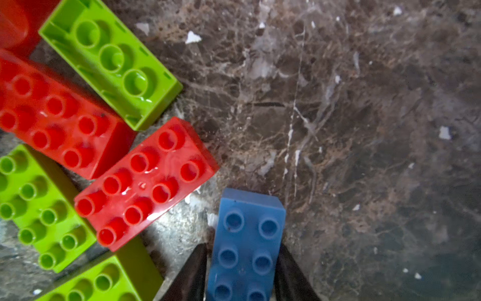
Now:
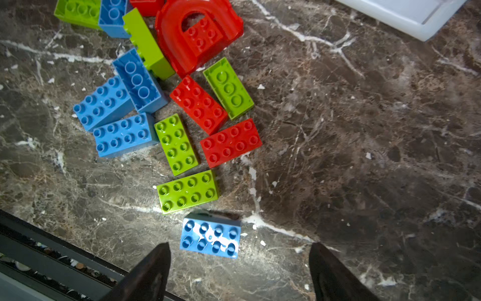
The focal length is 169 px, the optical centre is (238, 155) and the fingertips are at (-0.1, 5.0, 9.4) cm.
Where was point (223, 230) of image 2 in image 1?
out of view
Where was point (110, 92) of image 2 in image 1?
out of view
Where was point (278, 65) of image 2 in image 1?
out of view
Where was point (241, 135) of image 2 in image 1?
[158, 168]
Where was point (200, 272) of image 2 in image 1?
out of view
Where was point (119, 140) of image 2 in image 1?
out of view
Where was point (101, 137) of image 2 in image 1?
out of view
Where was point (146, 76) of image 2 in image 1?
out of view
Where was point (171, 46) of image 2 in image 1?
out of view
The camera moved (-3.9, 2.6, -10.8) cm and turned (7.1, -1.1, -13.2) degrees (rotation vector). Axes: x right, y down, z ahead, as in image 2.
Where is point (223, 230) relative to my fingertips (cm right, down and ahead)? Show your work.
Same point in image 1: out of view, so can't triangulate
Depth by eye: about 18.1 cm
Right of the camera: about -1.6 cm
Down from the camera: about 7.5 cm
From the fingertips = (right, down, depth) - fingertips = (-1.6, 7.5, 18.1) - (-0.1, 5.0, 9.4) = (-1.5, 2.5, 8.7) cm
Between the fingers? no
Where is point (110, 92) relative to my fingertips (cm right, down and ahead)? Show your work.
Same point in image 1: out of view, so can't triangulate
Depth by eye: about 19.7 cm
Right of the camera: about -15.0 cm
Down from the camera: about -6.9 cm
From the fingertips = (right, down, depth) - fingertips = (-15.0, -6.9, 19.7) - (-0.1, 5.0, 9.4) = (-14.9, -11.9, 10.3) cm
Between the fingers? no
